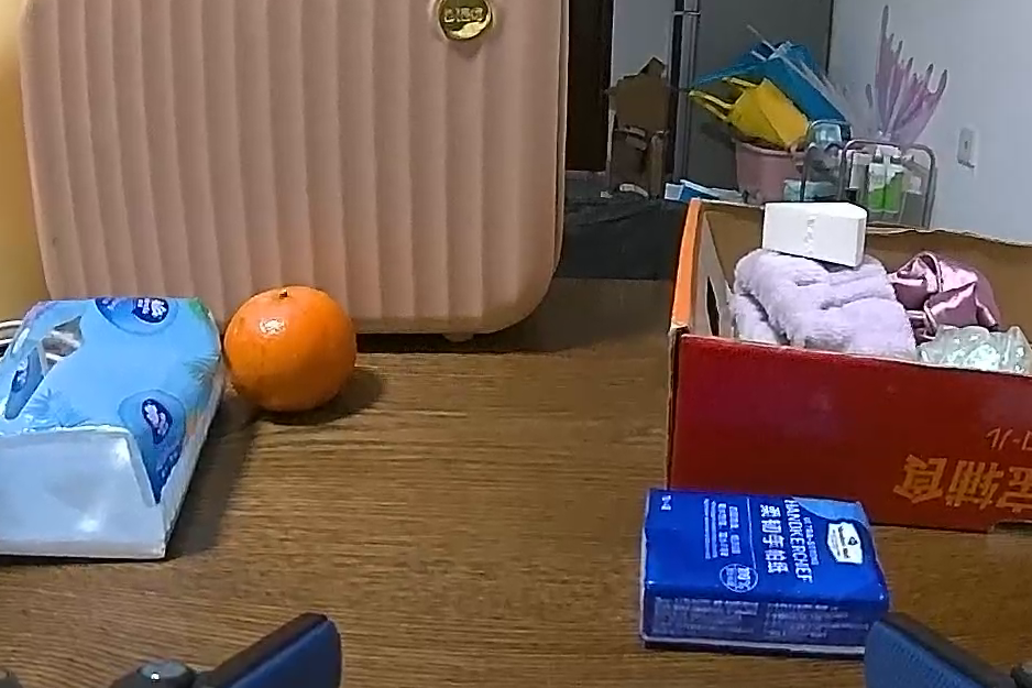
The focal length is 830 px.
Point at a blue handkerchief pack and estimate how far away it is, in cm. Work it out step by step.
Position in the image: (756, 568)
Edges: (641, 566), (884, 580)
Size in pixels = √((884 − 641)² + (580 − 566)²) = 243 px
True size ≈ 7.2 cm
Depth = focal length × true size / size in pixels = 830 × 7.2 / 243 = 24.6 cm
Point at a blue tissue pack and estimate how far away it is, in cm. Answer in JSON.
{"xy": [72, 423], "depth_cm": 23.1}
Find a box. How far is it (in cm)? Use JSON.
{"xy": [939, 444], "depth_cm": 27.8}
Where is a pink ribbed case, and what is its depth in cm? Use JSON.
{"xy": [300, 111], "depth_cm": 35.6}
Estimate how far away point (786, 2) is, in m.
2.59
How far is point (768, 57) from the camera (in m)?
2.42
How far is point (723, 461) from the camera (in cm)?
29.3
